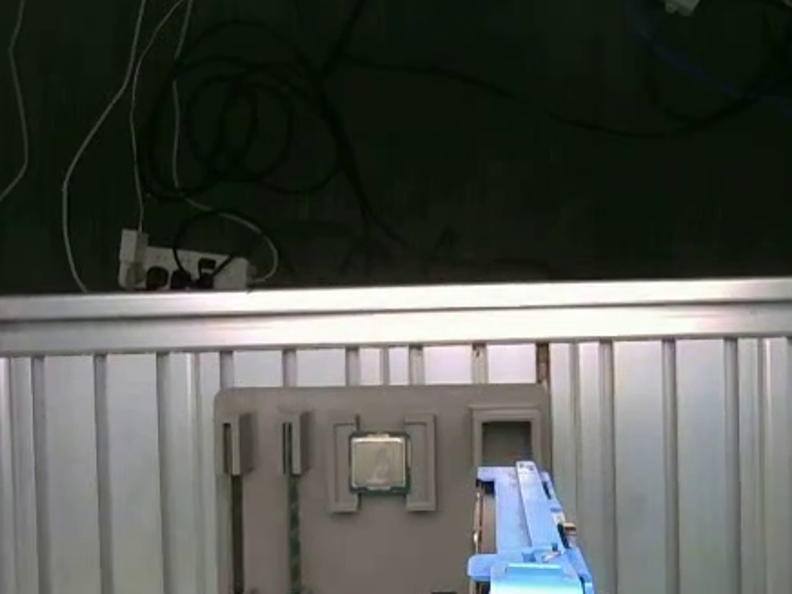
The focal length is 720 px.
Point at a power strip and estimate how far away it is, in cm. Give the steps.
Pixel: (149, 267)
Edges: (120, 260), (249, 268)
Span in pixels = √((249 - 120)² + (268 - 260)²) = 129 px
Actual span ≈ 21.8 cm
Distance from the camera = focal length · actual span / span in pixels = 720 · 21.8 / 129 = 121.7 cm
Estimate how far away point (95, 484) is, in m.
0.45
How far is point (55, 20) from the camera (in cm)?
127.3
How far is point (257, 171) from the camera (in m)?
1.27
